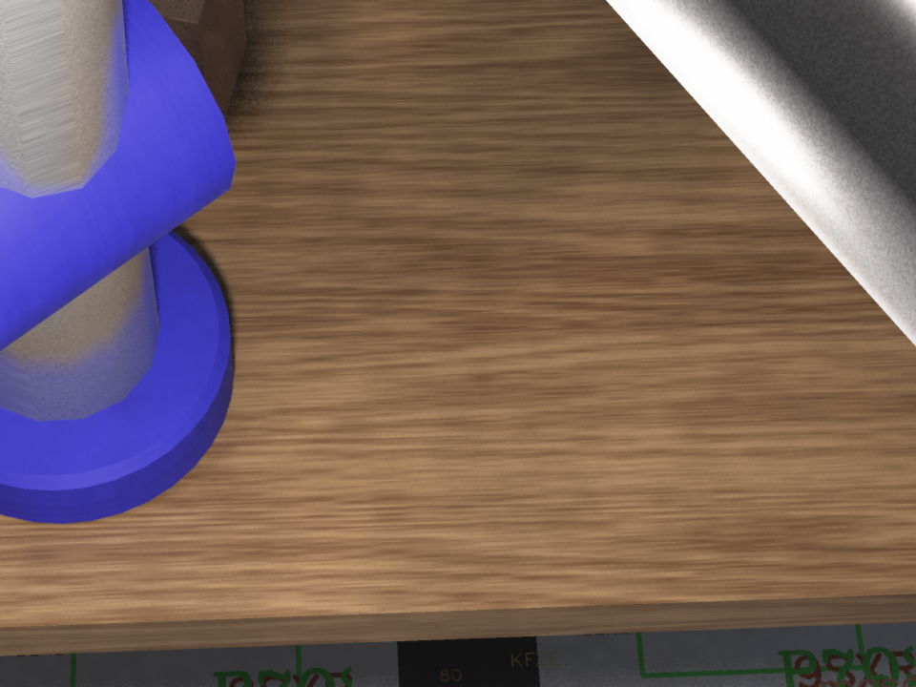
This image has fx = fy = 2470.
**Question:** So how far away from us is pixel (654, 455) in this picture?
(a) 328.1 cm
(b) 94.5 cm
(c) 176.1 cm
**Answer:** b

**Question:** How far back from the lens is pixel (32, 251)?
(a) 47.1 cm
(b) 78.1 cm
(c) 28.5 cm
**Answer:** b

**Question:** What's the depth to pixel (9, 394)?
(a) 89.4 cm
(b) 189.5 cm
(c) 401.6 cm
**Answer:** a

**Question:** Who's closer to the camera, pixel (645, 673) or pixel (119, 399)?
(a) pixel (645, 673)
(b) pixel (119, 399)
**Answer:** b

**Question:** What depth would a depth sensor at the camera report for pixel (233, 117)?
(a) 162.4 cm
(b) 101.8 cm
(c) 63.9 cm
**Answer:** b

